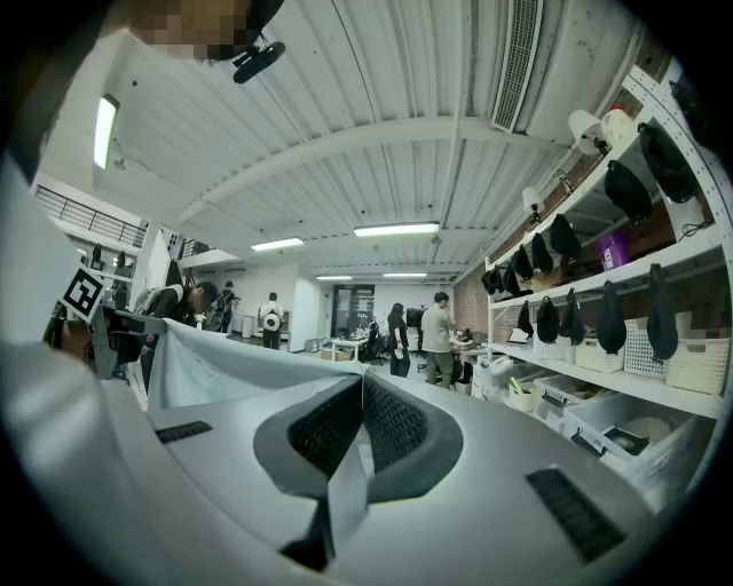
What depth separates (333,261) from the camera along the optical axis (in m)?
5.101

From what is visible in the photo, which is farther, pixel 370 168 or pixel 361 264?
pixel 361 264

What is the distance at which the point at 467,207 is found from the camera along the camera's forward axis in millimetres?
2199

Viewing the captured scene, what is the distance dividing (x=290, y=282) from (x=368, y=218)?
10.900ft

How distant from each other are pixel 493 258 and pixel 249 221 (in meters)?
4.601

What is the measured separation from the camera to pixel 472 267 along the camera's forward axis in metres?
3.678

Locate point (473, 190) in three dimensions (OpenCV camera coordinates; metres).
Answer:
(1.401, -1.285, 1.852)

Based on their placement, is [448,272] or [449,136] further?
[448,272]

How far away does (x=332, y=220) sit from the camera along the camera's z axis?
9.354 ft

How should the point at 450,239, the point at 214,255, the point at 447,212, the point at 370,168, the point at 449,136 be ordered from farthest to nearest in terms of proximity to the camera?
1. the point at 214,255
2. the point at 450,239
3. the point at 447,212
4. the point at 370,168
5. the point at 449,136

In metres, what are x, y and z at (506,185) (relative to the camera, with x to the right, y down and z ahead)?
(1.773, -1.302, 1.620)

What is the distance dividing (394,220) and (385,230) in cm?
52.8

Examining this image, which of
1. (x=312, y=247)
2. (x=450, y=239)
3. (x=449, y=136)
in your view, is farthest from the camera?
(x=312, y=247)

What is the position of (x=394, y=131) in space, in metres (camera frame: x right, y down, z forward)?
(0.238, -1.299, 1.114)

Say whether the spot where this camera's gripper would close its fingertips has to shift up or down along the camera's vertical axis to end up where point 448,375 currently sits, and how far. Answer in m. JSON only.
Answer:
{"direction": "down", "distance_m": 1.236}

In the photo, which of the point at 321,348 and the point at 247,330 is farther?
the point at 321,348

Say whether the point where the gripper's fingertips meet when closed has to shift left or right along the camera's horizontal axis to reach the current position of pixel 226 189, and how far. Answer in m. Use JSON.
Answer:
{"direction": "left", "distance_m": 1.795}

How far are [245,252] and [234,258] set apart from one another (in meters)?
0.771

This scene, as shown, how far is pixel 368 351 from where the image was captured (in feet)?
11.504

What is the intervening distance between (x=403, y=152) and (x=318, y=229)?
2.141 meters

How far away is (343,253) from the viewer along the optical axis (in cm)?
443.4

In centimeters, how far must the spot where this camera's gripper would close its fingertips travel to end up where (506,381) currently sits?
177.3

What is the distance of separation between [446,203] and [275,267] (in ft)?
16.267

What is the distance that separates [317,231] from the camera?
325.3 cm

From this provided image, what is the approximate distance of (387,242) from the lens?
339.5 centimetres

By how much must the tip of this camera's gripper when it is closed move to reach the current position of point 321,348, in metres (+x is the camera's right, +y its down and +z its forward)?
(-1.553, 2.033, 5.725)

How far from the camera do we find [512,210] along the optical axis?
6.591 ft
